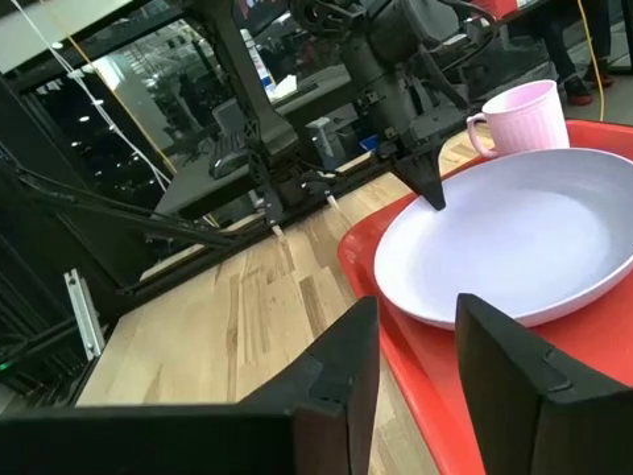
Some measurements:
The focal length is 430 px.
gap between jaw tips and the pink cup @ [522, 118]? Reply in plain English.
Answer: From the fingertips, the distance to the pink cup @ [522, 118] comes to 43.1 cm.
